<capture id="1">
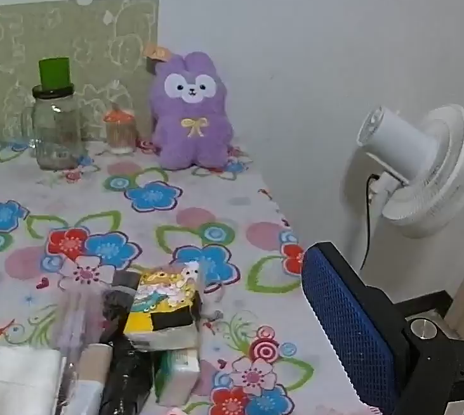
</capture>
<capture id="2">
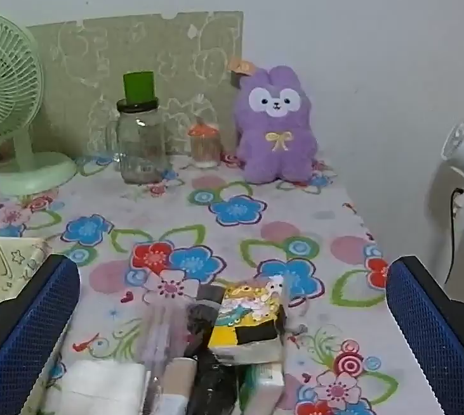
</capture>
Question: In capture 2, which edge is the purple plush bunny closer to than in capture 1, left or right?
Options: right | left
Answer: right

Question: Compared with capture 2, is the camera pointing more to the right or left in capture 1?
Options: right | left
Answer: right

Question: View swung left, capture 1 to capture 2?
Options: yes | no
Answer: yes

